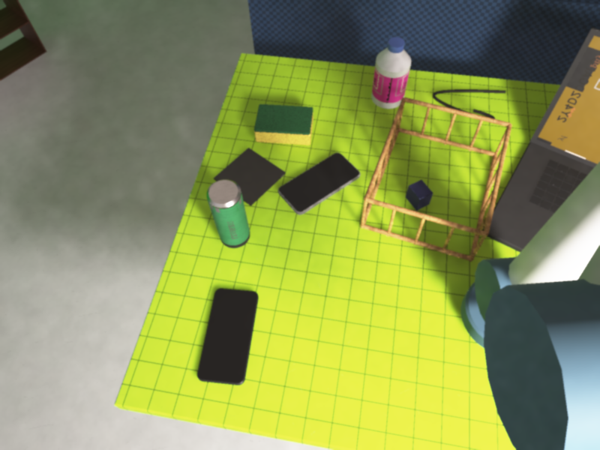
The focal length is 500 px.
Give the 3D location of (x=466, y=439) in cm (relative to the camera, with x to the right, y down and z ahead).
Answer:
(23.0, 29.7, 68.7)

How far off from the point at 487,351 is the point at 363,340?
468 millimetres

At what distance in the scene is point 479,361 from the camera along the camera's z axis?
74.2 centimetres

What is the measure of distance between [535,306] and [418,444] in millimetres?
517

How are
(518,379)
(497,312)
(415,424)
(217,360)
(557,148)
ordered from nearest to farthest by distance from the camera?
1. (518,379)
2. (497,312)
3. (415,424)
4. (217,360)
5. (557,148)

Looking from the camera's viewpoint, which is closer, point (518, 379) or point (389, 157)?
point (518, 379)

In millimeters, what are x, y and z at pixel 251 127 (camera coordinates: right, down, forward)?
(-98, -197, 1002)

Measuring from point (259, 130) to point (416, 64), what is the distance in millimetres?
503

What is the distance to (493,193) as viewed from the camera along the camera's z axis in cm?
79.5

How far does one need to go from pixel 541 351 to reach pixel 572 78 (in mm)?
778

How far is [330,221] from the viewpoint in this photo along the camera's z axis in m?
0.88

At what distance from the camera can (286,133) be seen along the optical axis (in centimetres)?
95.3

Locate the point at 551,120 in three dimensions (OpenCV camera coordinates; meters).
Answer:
(0.461, -0.192, 0.908)

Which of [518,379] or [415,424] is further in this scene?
[415,424]

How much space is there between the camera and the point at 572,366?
221mm

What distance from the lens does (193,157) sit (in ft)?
6.37

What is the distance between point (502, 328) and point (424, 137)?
2.411ft

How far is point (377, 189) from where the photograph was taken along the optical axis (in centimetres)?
90.5

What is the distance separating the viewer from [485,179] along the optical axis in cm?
91.8

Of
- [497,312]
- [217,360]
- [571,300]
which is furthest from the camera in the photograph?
[217,360]

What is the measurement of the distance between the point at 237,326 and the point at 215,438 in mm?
781

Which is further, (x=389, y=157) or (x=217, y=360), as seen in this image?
(x=389, y=157)

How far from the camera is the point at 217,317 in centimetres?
78.2
